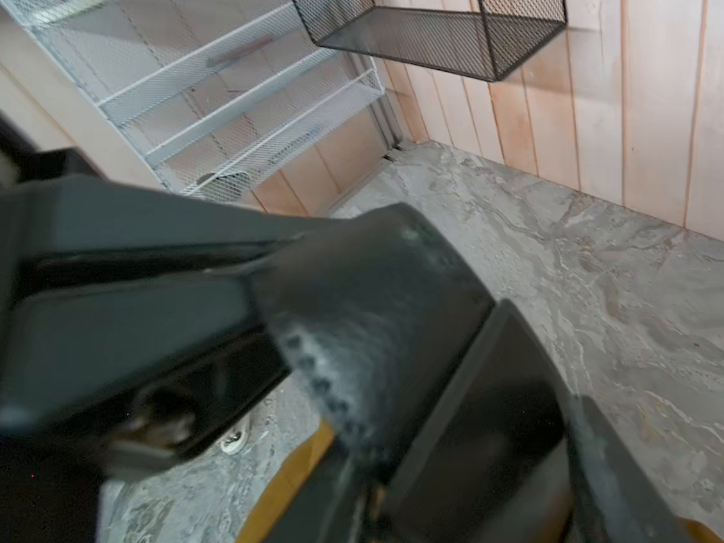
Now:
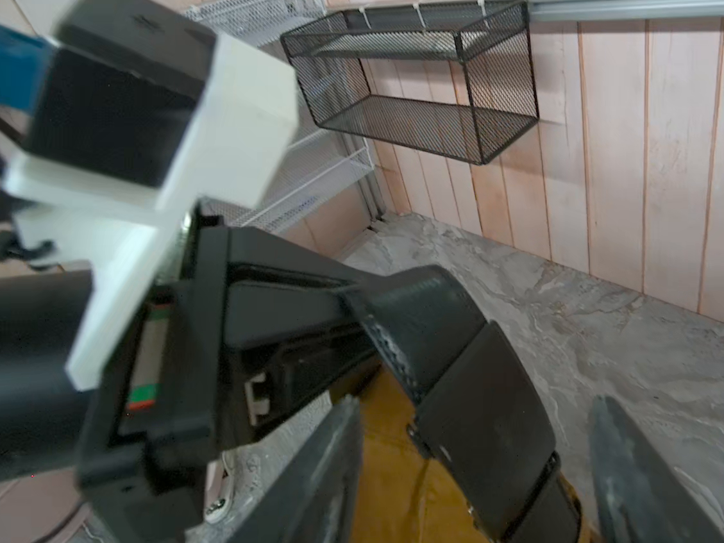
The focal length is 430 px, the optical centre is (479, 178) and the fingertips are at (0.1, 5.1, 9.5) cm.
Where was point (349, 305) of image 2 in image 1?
[255, 296]
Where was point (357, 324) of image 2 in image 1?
[266, 328]
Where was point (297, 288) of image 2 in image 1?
[161, 280]
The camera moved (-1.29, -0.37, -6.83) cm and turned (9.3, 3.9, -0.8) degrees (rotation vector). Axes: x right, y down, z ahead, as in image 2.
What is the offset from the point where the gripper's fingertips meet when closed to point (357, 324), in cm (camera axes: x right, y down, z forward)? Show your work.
Same point in image 1: (266, 328)
Lens distortion: small
Without the rotation = (266, 328) rotated by (-9.3, -3.9, 0.8) degrees = (207, 416)
Parallax in x = 207 - 357 = -150 px
Pixels from centre = 207 - 479 = -272 px
Depth = (focal length × move right - pixels from centre × move ahead) / parallax = (430 × (-1.29) - (-272) × (-6.83)) / (-150) = (-554.7 - 1857.76) / (-150) = -2412.46 / (-150) = 16.1 cm
Right of the camera ≈ -4.5 cm
Down from the camera ≈ 5.1 cm
Offset = (right, down, depth) - fingertips = (-4.5, 5.1, 16.1) - (0.1, 5.1, 9.5) = (-4.6, 0.0, 6.6) cm
Between the fingers? no
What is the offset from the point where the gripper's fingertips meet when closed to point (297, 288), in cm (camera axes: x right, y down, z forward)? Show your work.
Same point in image 1: (161, 280)
Lens distortion: small
Without the rotation = (161, 280) rotated by (-9.3, -3.9, 0.8) degrees = (91, 361)
Parallax in x = 91 - 297 = -206 px
Pixels from centre = 91 - 479 = -388 px
Depth = (focal length × move right - pixels from centre × move ahead) / parallax = (430 × (-1.29) - (-388) × (-6.83)) / (-206) = (-554.7 - 2650.04) / (-206) = -3204.74 / (-206) = 15.6 cm
Right of the camera ≈ -6.5 cm
Down from the camera ≈ 3.7 cm
Offset = (right, down, depth) - fingertips = (-6.5, 3.7, 15.6) - (0.1, 5.1, 9.5) = (-6.6, -1.4, 6.1) cm
Between the fingers? no
